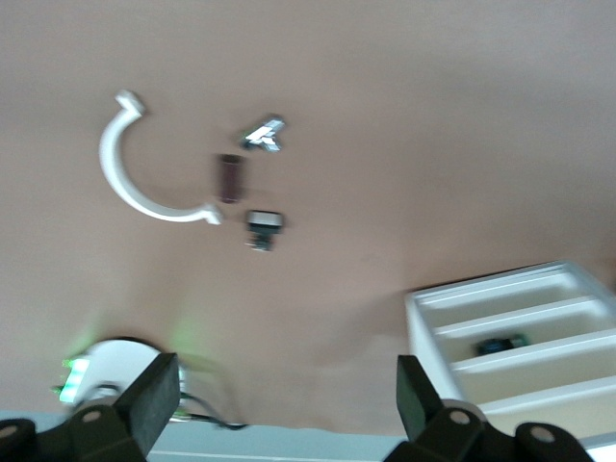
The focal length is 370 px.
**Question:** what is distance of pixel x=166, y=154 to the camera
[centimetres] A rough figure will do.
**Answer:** roughly 50cm

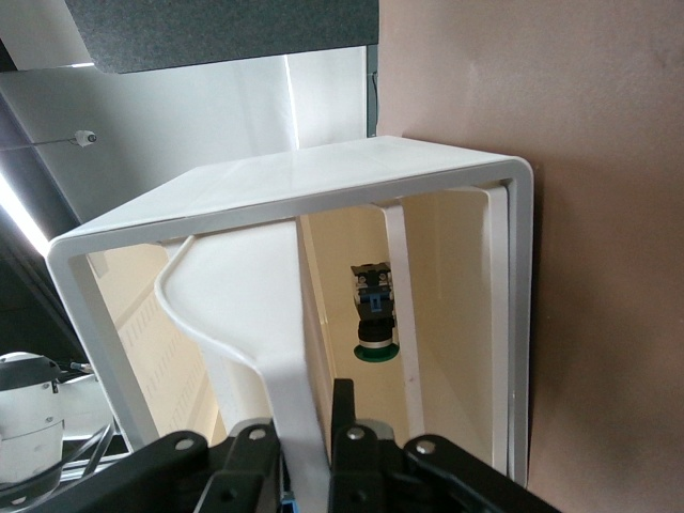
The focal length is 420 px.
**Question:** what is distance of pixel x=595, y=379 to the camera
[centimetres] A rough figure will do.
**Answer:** roughly 23cm

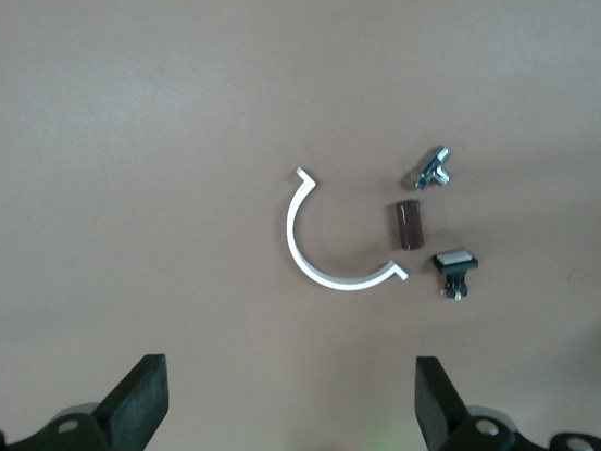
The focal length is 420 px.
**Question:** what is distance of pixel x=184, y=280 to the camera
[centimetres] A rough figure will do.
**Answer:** roughly 57cm

